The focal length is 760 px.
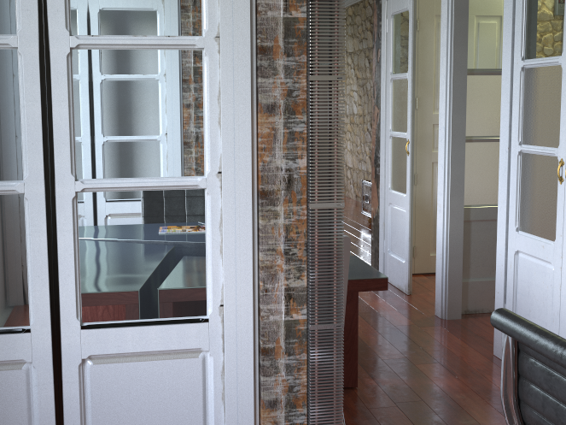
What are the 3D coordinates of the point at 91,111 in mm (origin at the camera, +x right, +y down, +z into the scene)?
(-581, -306, 2270)

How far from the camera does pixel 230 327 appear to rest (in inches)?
95.6

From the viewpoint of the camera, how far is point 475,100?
194 inches

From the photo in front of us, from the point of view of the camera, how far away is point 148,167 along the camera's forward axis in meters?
2.33

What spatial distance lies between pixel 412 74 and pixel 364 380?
240cm

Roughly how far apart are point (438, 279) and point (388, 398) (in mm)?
1510

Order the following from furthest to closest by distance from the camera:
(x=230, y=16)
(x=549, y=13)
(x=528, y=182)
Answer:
(x=528, y=182)
(x=549, y=13)
(x=230, y=16)

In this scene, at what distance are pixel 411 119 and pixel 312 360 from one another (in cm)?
327

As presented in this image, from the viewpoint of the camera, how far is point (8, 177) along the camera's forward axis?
7.37ft

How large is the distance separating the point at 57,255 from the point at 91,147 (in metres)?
0.34

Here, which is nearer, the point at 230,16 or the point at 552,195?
the point at 230,16

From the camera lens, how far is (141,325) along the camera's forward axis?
7.81 ft

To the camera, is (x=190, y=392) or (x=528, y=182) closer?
(x=190, y=392)

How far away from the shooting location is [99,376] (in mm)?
2386

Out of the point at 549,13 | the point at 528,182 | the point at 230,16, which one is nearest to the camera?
the point at 230,16

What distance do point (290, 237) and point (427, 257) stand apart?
4.01 m

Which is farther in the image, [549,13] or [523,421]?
[549,13]

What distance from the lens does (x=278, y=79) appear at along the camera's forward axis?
233 centimetres

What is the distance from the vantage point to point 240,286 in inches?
95.1

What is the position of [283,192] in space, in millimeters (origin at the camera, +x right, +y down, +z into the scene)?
(2, -62, 2390)

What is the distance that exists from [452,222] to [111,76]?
3111 millimetres

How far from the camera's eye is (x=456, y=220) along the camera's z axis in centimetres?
489

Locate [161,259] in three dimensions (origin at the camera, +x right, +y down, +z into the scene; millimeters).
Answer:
(-383, 148, 2377)
